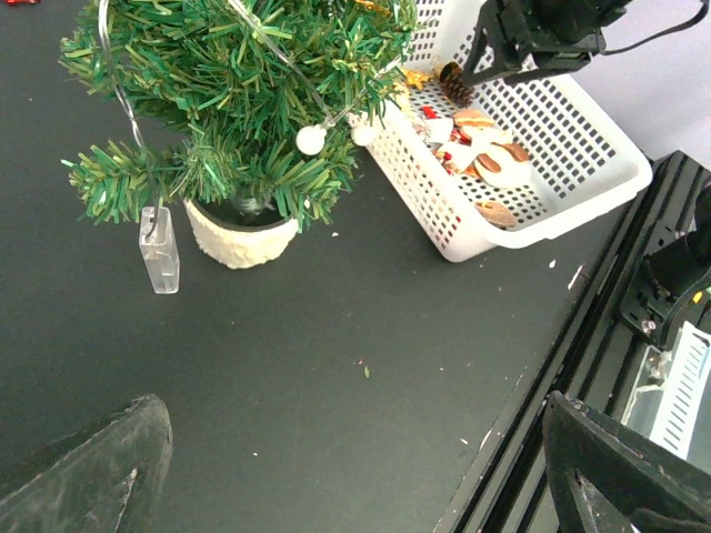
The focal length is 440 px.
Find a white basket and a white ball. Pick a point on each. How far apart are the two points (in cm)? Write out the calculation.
White basket: at (589, 169), depth ≈ 50.0 cm
White ball: at (312, 136), depth ≈ 23.4 cm
Difference across the image ≈ 29.6 cm
Depth difference = 50.0 - 23.4 = 26.6 cm
Distance = √(difference across the image² + depth difference²) = √(29.6² + 26.6²) = 39.8 cm
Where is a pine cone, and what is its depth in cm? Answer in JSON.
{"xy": [452, 78], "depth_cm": 57.8}
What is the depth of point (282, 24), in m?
0.199
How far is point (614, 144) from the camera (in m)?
0.475
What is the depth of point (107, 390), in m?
0.308
